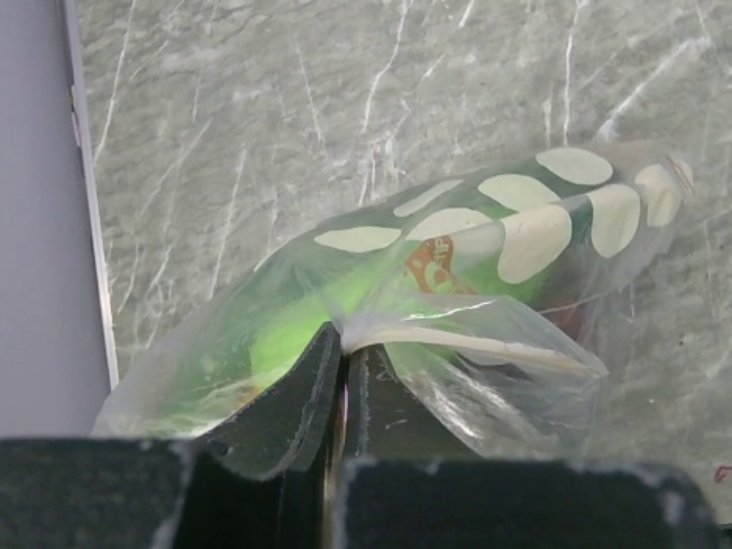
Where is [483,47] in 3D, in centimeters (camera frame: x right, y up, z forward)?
(8.4, 16.4, 43.6)

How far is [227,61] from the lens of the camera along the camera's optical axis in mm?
481

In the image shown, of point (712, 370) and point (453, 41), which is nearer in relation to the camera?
point (712, 370)

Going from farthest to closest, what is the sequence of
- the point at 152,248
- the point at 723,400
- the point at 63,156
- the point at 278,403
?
the point at 63,156 > the point at 152,248 > the point at 723,400 > the point at 278,403

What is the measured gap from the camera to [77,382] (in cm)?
47.3

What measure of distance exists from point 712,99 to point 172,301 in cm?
41.1

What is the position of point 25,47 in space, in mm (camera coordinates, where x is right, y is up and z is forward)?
(-284, 189, 507)

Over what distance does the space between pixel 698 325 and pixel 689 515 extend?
0.408 meters

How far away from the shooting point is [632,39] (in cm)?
41.3

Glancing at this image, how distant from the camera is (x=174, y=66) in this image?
0.491 meters

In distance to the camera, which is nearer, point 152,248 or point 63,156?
point 152,248

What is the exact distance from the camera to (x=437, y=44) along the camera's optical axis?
444mm

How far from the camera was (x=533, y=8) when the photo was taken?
43.0 cm

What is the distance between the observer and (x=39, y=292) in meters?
0.460

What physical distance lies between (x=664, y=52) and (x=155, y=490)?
0.462m

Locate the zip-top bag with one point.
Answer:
(536, 222)

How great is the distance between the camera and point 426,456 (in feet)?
0.243

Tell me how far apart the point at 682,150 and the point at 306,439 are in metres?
0.400
